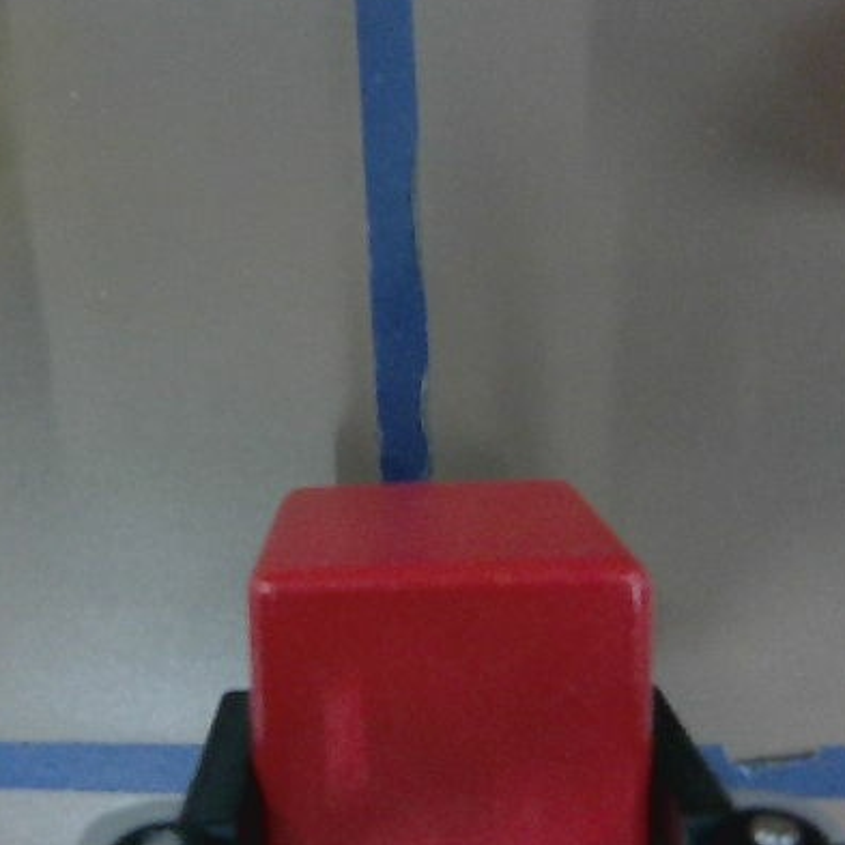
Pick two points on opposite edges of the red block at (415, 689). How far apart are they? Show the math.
Physical span ≈ 5.1 cm
Edges: (252, 689), (652, 689)
Span in pixels = 652 − 252 = 400 px
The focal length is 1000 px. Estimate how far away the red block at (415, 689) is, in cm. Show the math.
Depth = focal length × physical span / span in pixels = 1000 × 5.1 / 400 = 12.8 cm
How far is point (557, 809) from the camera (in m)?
0.129
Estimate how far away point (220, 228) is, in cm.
18.2
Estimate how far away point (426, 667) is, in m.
0.128
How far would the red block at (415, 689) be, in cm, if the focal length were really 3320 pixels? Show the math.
Depth = focal length × physical span / span in pixels = 3320 × 5.1 / 400 = 42.3 cm
